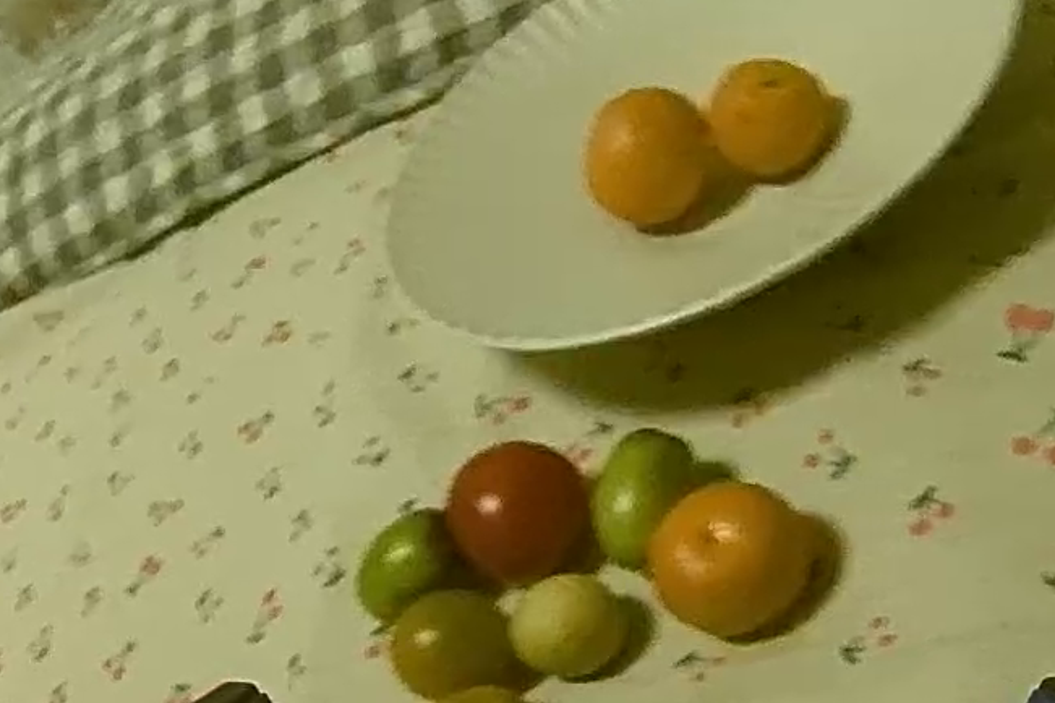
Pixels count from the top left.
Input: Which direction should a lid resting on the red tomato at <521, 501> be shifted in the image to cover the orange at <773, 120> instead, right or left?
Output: right
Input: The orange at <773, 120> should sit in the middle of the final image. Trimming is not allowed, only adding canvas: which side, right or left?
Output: right
